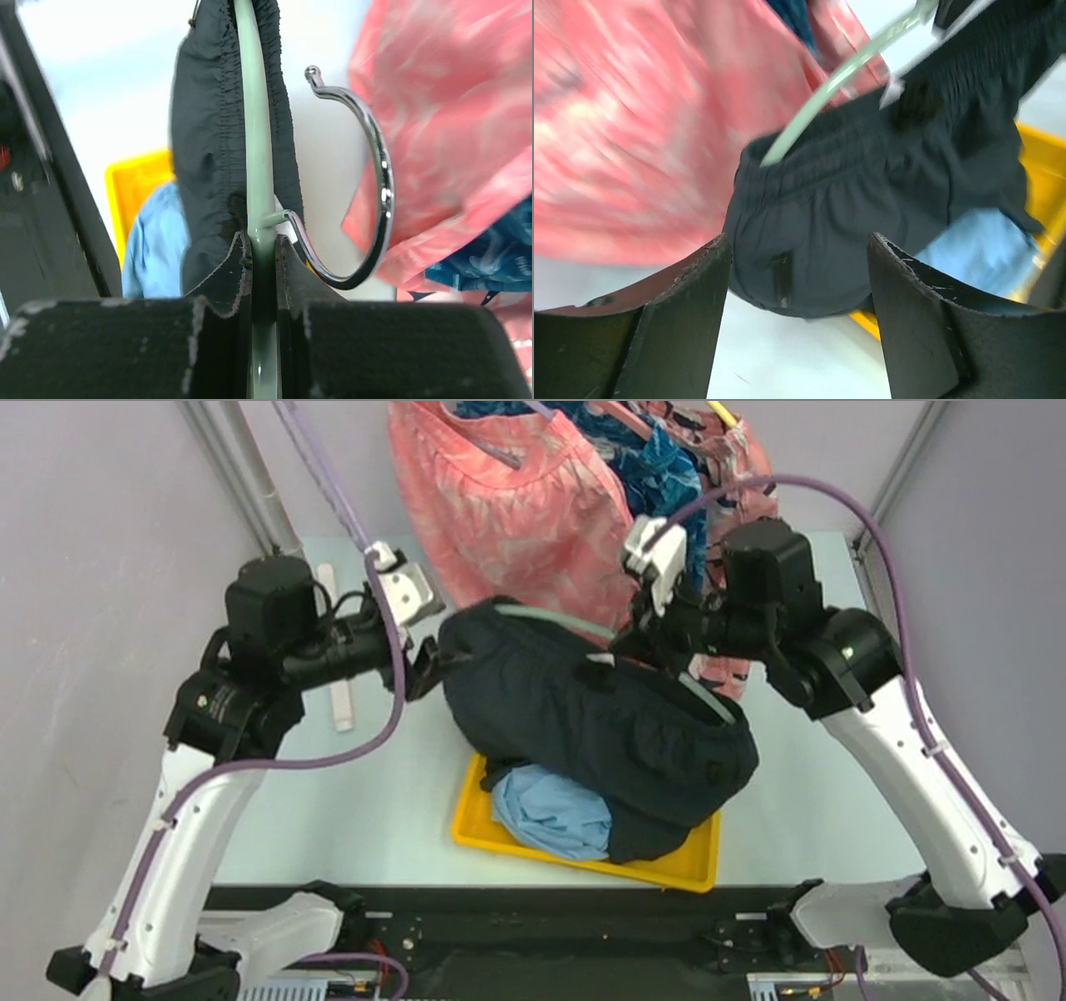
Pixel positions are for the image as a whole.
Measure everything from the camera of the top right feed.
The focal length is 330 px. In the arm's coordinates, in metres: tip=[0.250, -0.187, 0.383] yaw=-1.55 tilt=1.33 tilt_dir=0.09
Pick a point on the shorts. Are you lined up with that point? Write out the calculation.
Shorts: at (866, 208)
Spot straight below the gripper: (848, 291)
Offset right in the image: about 0.025 m
Offset up in the image: about 0.057 m
Image right, in the arm's axes = (cos(yaw), sin(yaw)) = (cos(-1.55), sin(-1.55)) = (0.021, -1.000)
Image up, in the arm's axes = (-sin(yaw), cos(yaw)) = (1.000, 0.021)
Move = offset right * image right + offset up * image up = 0.025 * (0.021, -1.000) + 0.057 * (1.000, 0.021) = (0.058, -0.024) m
Goal = tip + move = (0.250, -0.187) + (0.058, -0.024) = (0.308, -0.211) m
Distance to move = sqrt(0.058^2 + (-0.024)^2) = 0.063 m
Lined up (within 0.02 m)? 0.063 >= 0.02, so no
